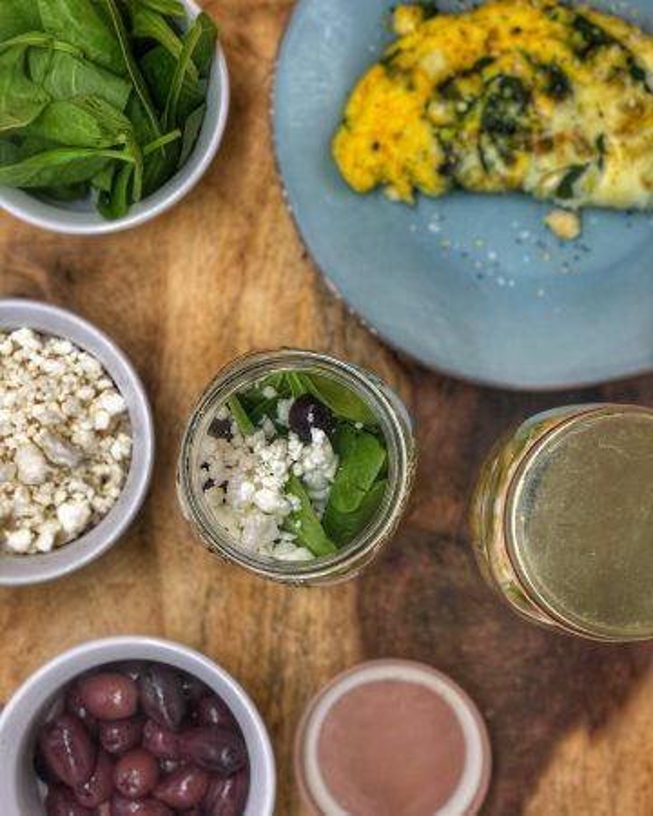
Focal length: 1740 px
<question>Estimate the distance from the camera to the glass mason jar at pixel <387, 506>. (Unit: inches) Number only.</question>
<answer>25.3</answer>
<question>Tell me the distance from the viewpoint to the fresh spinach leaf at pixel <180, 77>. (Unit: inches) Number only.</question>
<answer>26.9</answer>
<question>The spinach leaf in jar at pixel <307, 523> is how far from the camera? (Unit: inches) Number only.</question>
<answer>25.5</answer>
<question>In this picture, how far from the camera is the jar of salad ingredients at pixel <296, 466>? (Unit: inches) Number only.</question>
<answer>25.6</answer>
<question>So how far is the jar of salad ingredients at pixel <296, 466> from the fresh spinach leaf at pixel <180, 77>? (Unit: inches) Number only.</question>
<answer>6.4</answer>
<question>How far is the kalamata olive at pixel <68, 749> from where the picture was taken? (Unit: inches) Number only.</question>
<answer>27.5</answer>
